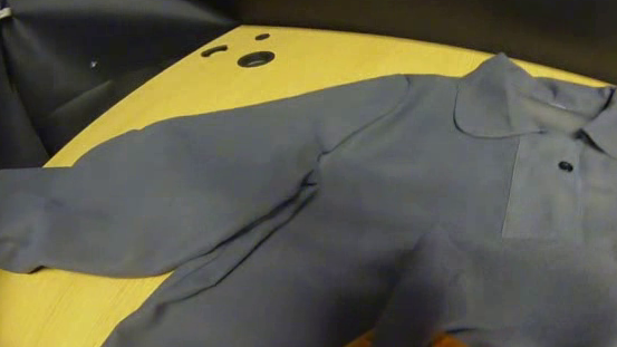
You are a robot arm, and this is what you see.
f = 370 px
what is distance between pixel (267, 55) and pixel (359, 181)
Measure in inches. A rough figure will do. about 12 inches
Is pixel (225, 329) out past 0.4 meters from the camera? no
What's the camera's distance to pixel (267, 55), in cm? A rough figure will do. about 48 centimeters
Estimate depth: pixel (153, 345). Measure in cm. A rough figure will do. about 19 centimeters
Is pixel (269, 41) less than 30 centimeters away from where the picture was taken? no
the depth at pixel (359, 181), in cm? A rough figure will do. about 28 centimeters
